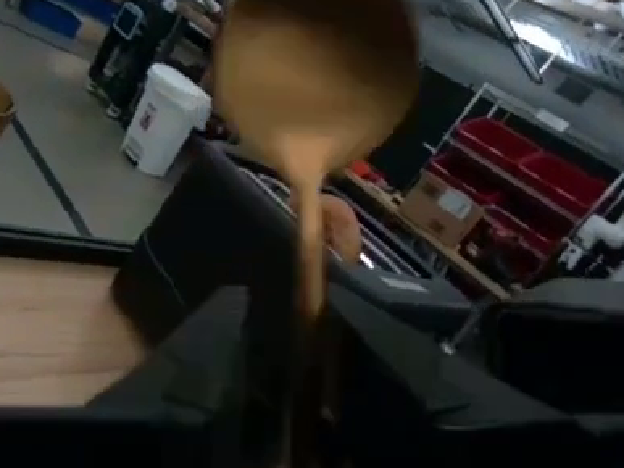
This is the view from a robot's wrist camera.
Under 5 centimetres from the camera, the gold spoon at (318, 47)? no
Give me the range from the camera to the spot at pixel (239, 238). Close to 39.9 centimetres.
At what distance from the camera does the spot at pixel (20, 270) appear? Depth: 40.4 centimetres.
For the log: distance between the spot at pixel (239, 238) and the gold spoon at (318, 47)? Looks like 28.7 centimetres.
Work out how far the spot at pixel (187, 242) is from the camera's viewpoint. Estimated at 42.7 centimetres.
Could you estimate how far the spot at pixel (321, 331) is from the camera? About 10.1 centimetres from the camera.
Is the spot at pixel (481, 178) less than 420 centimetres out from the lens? yes
